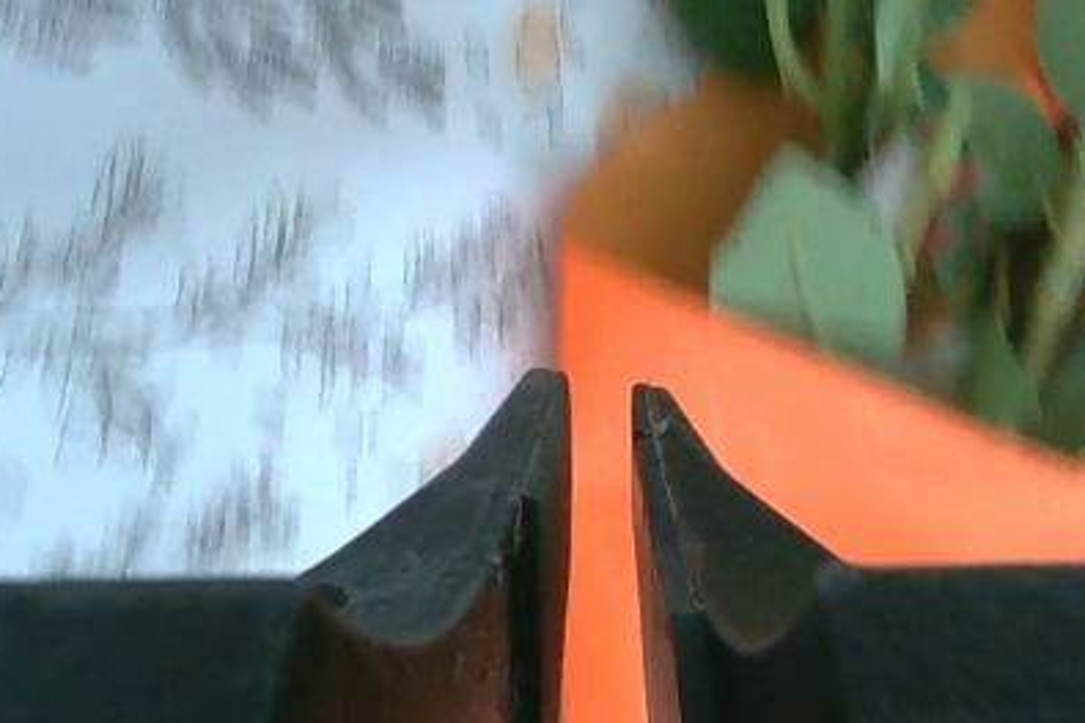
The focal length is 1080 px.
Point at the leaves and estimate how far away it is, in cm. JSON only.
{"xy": [819, 248], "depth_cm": 18.3}
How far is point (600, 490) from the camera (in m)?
0.187
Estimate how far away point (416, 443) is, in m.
0.182
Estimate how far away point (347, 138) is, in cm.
16.6
